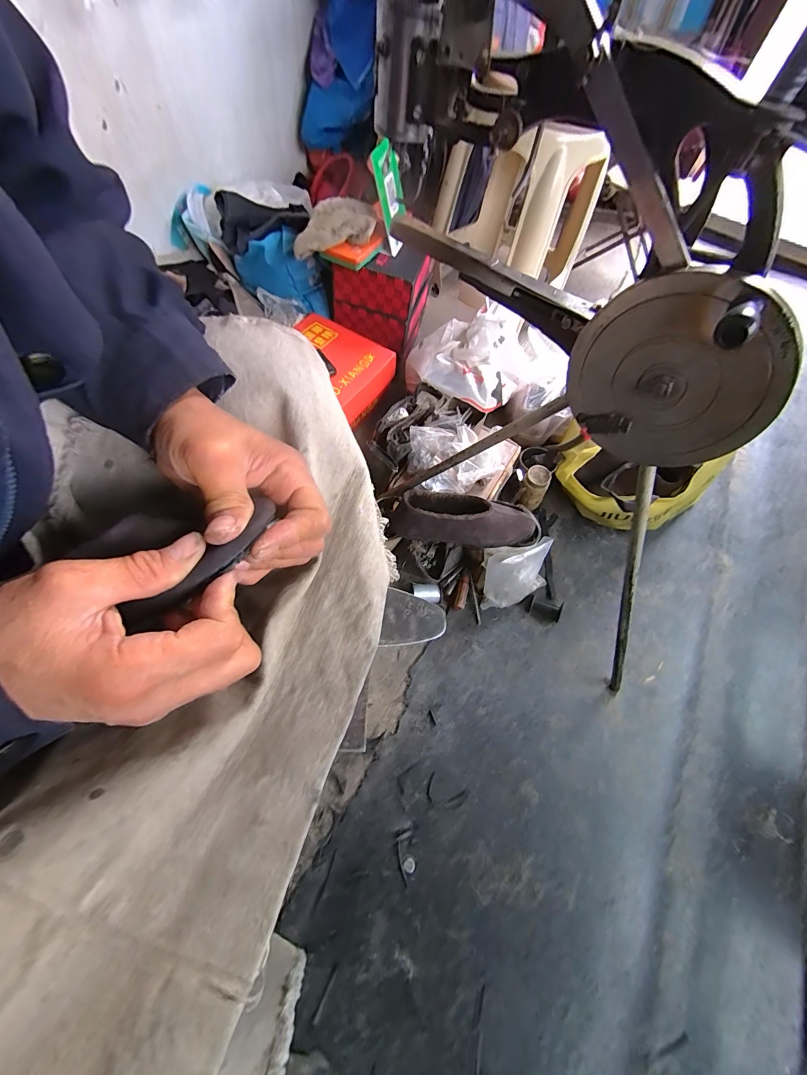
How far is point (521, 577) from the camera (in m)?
0.648
